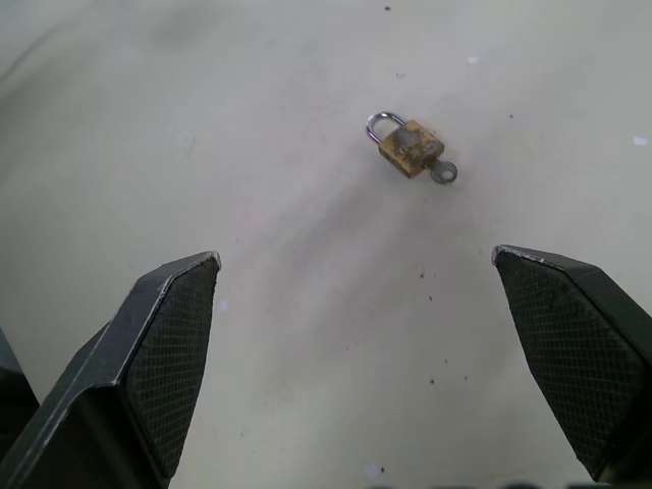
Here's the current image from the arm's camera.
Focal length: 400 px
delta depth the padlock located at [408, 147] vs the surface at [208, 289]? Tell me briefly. About 95 millimeters further away.
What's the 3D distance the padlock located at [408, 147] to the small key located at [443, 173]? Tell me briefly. roughly 21 millimeters
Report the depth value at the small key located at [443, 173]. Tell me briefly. 182 millimeters, roughly.
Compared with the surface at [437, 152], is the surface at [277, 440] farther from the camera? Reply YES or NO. NO
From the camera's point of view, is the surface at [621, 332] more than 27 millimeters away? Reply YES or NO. YES
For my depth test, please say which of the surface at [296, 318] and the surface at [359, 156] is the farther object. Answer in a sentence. The surface at [359, 156] is more distant.
